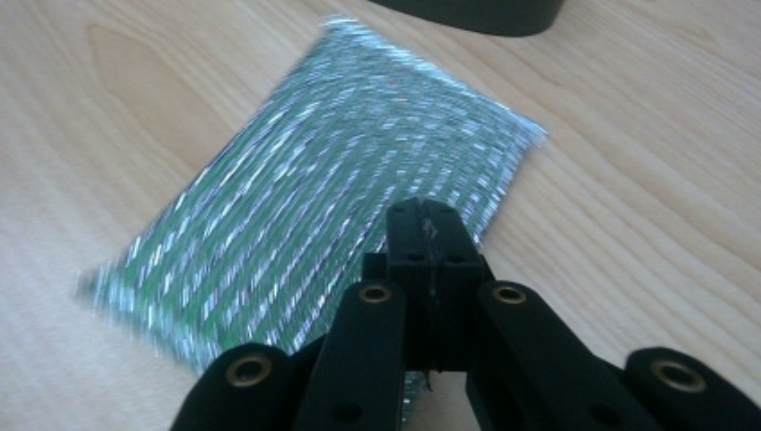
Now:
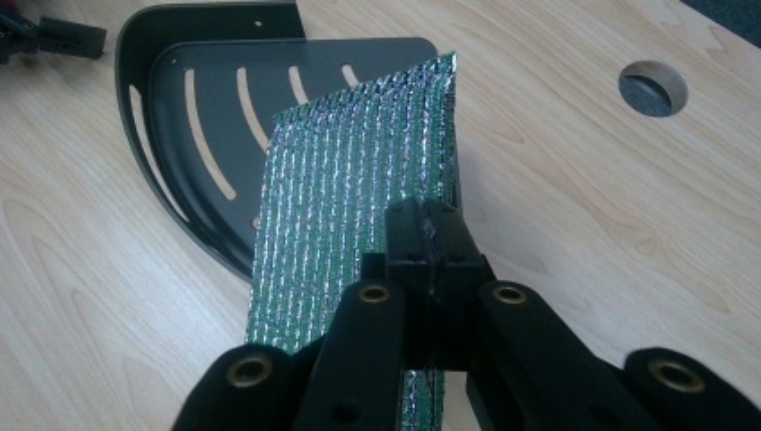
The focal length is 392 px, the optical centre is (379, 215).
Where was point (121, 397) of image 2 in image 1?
[80, 69]
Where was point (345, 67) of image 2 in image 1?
out of view
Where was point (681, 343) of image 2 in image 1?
out of view
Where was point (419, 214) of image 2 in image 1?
on the gripper
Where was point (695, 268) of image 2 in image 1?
out of view
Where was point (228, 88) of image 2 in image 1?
out of view
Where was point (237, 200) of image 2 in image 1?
out of view
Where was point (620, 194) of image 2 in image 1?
out of view
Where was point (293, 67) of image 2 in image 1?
out of view
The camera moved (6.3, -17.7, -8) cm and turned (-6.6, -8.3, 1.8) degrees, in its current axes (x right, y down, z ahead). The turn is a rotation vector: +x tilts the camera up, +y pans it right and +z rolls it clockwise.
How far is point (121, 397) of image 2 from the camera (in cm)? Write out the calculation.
Same point in image 1: (80, 69)
Lens distortion: small
Corrected for the turn = (80, 69) rotated by (6.6, 8.3, -1.8) degrees = (145, 40)
Disparity in y = 40 - 397 = -357 px
Pixels from centre = 40 - 215 = -175 px
Depth = (focal length * move down - pixels from centre * move ahead) / disparity = (392 * (-17.7) - (-175) * (-8)) / (-357) = (-6938.4 - 1400) / (-357) = -8338.4 / (-357) = 23.4 cm
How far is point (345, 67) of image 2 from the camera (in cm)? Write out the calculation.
Same point in image 1: out of view, so can't triangulate
Estimated depth ≈ 29.9 cm
